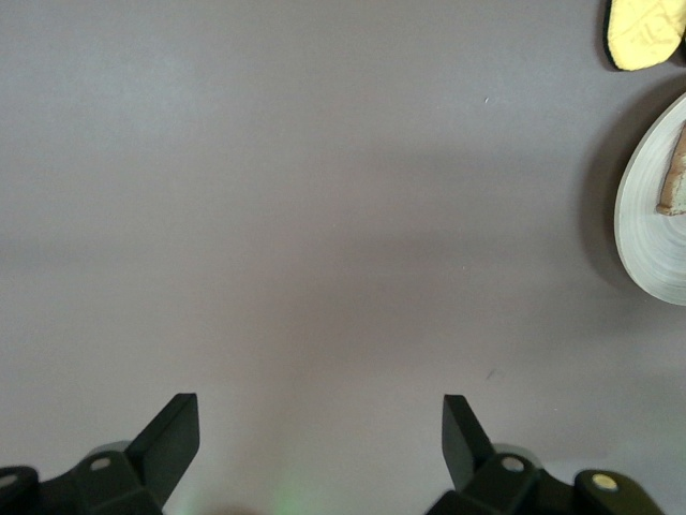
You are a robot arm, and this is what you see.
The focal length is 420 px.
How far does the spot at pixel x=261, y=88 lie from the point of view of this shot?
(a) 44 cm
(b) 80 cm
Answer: a
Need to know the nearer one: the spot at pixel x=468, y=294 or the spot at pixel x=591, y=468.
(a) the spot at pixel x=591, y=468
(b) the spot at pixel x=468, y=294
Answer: b
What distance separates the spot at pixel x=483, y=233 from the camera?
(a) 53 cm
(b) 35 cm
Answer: a
